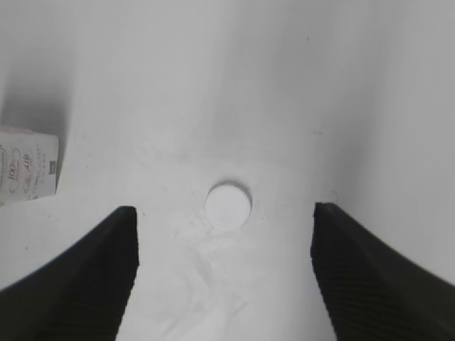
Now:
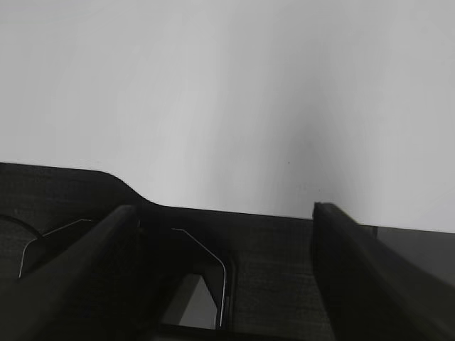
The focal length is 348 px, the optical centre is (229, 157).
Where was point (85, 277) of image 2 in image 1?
on the gripper
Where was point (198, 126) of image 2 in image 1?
out of view
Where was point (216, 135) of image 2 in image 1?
out of view
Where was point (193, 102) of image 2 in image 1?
out of view
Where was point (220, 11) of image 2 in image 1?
[266, 306]
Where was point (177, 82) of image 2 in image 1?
out of view
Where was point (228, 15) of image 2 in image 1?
[274, 311]
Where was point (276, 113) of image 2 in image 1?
out of view
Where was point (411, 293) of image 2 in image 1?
on the gripper
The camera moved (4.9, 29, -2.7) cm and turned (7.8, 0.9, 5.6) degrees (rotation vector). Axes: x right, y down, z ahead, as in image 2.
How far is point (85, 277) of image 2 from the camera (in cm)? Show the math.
Same point in image 1: it moves with the camera, so can't triangulate
Depth by eye ~ 8.0 cm
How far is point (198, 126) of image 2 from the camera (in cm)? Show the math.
Same point in image 1: out of view, so can't triangulate
Depth by eye ~ 29.9 cm
